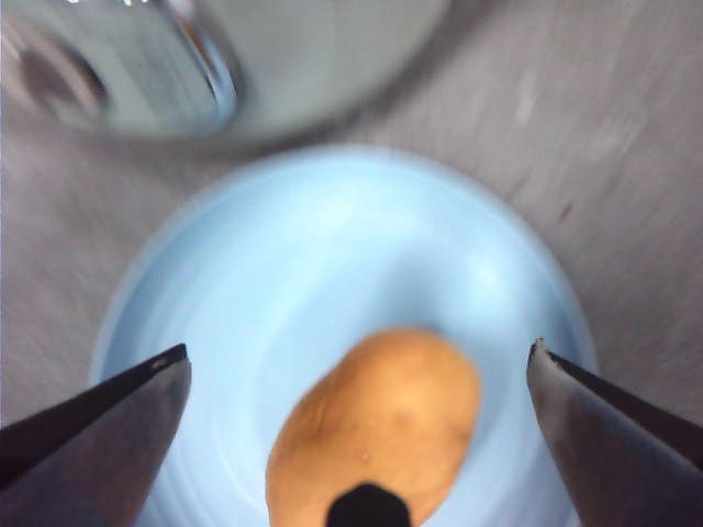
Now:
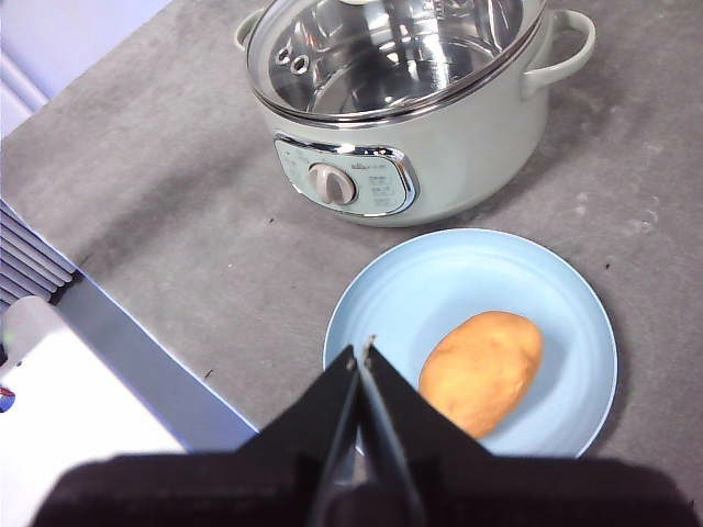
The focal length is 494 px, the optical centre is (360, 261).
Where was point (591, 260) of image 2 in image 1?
[543, 201]
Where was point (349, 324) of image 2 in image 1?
[145, 340]
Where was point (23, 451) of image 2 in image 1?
out of view
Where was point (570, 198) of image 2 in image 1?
[509, 85]
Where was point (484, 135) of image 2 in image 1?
out of view
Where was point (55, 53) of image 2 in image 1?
out of view
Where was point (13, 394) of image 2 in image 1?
out of view
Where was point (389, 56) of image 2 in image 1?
out of view
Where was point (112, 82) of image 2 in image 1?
out of view
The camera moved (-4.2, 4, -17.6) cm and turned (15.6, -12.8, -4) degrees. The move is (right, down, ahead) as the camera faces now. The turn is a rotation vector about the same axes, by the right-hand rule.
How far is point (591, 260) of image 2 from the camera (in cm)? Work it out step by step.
In image 1: (543, 201)
Lens distortion: small
With the camera's turn undone = (543, 201) rotated by (-15.6, 12.8, 4) degrees = (684, 357)
Disparity in y = 357 − 260 = 97 px
Pixels from centre = 357 − 261 = 96 px
Depth = (focal length × move down − pixels from centre × move ahead) ÷ disparity = (494 × 4 − 96 × (-17.6)) ÷ 97 = (1976 − (-1689.6)) ÷ 97 = 3665.6 ÷ 97 = 37.8 cm
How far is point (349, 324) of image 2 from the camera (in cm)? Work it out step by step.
In image 1: (145, 340)
Lens distortion: small
With the camera's turn undone = (145, 340) rotated by (-15.6, 12.8, 4) degrees = (246, 465)
Disparity in y = 465 − 324 = 141 px
Pixels from centre = 465 − 261 = 204 px
Depth = (focal length × move down − pixels from centre × move ahead) ÷ disparity = (494 × 4 − 204 × (-17.6)) ÷ 141 = (1976 − (-3590.4)) ÷ 141 = 5566.4 ÷ 141 = 39.5 cm
